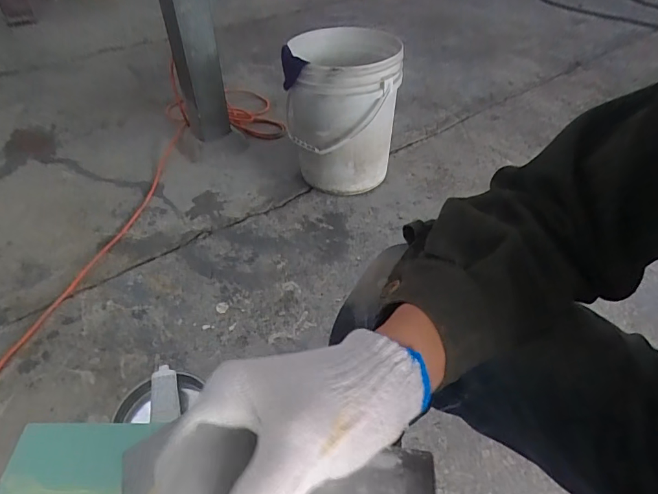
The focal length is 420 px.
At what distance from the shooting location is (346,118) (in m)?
1.068

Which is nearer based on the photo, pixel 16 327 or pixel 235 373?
pixel 235 373

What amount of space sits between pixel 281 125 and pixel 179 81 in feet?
1.208

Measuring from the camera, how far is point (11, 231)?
3.599 feet

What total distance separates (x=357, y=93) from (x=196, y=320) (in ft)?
2.126

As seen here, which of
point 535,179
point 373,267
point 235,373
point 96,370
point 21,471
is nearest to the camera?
point 235,373

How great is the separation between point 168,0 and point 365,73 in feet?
1.812

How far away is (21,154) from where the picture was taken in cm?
134.1

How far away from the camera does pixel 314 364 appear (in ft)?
0.653

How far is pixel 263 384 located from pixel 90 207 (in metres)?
1.170

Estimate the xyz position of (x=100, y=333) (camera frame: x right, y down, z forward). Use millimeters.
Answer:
(-479, 180, 888)

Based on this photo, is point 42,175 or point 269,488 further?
point 42,175

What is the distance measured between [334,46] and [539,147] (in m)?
0.787

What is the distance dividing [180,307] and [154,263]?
0.536 ft

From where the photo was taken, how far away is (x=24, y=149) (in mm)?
1344

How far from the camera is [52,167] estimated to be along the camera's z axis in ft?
4.303

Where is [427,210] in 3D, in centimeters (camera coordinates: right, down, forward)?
(28.3, -10.6, 121.7)

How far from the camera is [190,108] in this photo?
4.406 feet

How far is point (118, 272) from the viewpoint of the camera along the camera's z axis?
101.5 centimetres

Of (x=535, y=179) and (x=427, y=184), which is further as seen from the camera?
(x=427, y=184)

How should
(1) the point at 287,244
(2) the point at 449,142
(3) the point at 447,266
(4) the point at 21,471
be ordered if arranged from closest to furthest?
(3) the point at 447,266 < (4) the point at 21,471 < (1) the point at 287,244 < (2) the point at 449,142

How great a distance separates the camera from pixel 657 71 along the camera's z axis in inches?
73.79

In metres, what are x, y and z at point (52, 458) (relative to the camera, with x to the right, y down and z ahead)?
(-0.370, 0.283, 0.566)
